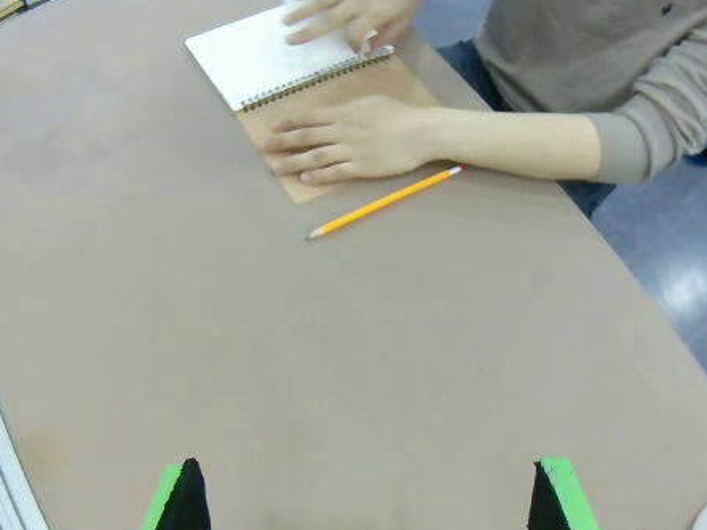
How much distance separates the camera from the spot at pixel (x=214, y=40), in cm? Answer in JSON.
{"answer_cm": 66.1}
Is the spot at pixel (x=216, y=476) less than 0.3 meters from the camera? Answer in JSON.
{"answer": false}
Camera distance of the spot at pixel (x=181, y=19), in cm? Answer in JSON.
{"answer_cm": 68.3}
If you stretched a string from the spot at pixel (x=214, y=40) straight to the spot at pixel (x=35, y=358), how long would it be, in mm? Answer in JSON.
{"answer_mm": 420}
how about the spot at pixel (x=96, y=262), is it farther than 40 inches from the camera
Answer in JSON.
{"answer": false}
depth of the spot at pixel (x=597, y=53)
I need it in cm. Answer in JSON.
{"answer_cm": 64.3}
